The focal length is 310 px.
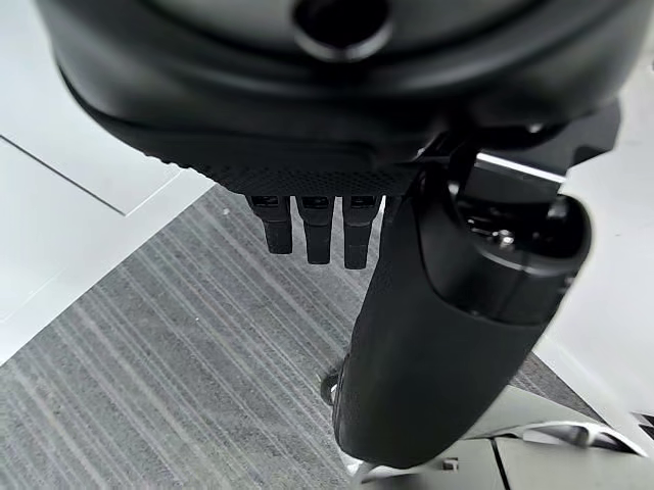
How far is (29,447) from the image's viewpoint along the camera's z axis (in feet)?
1.707

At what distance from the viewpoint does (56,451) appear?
0.521 m

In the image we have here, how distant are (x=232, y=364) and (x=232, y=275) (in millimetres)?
168

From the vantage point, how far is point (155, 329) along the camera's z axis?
1.886ft

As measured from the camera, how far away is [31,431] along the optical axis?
526 mm

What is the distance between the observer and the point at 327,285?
2.007ft

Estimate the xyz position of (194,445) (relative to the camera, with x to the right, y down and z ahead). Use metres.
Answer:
(-0.255, 0.323, 0.533)

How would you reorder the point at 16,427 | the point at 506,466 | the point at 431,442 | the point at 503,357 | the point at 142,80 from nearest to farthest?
the point at 142,80 → the point at 503,357 → the point at 431,442 → the point at 506,466 → the point at 16,427

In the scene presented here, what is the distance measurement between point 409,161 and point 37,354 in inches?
30.37

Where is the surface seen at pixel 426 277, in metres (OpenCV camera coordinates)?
(0.018, 0.004, 0.067)

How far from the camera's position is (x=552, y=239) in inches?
2.43

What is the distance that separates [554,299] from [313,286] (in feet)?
1.843

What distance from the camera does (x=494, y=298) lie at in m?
0.061

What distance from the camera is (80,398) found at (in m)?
0.540

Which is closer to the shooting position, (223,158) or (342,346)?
(223,158)

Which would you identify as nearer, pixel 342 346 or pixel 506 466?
pixel 506 466

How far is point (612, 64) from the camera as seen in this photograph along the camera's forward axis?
0.153ft

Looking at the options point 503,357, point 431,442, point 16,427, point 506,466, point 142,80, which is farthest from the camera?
point 16,427

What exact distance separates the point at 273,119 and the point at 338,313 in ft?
1.836

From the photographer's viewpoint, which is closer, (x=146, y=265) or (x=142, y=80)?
(x=142, y=80)

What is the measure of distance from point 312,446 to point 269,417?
91 millimetres

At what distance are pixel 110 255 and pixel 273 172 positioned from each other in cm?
69.4

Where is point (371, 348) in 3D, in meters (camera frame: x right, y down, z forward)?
(0.008, 0.026, 0.089)
